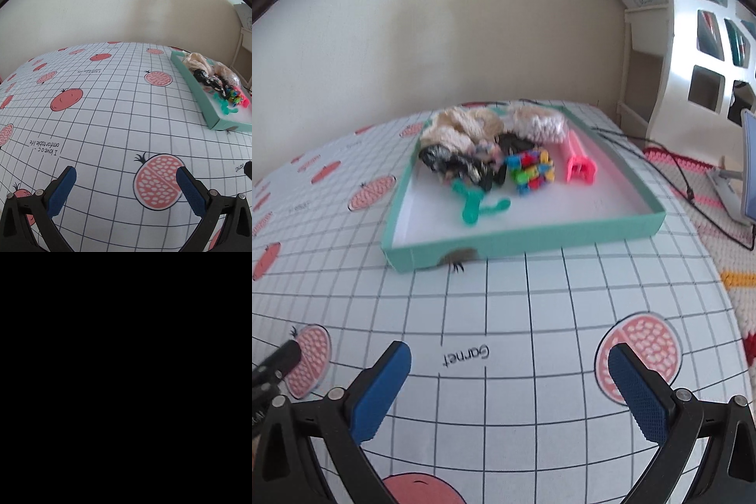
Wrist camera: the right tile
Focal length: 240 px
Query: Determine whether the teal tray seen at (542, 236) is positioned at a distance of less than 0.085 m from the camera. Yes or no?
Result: no
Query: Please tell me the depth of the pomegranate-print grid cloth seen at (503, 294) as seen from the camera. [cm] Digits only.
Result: 16.3
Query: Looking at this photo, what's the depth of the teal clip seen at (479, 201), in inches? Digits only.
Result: 8.2
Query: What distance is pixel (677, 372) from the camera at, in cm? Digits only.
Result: 11.4
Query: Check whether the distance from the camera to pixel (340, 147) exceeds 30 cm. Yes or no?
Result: yes
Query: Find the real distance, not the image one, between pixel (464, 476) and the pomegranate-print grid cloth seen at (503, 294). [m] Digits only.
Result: 0.123
